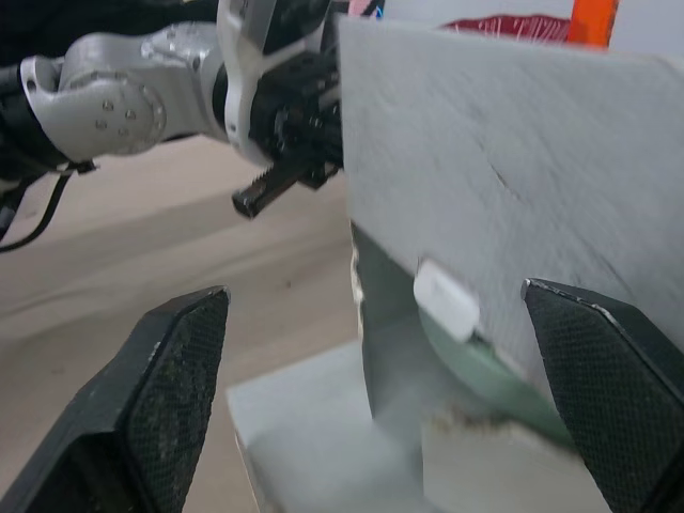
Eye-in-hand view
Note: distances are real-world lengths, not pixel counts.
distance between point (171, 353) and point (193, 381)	1 cm
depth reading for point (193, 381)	8 cm
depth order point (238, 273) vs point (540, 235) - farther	point (238, 273)
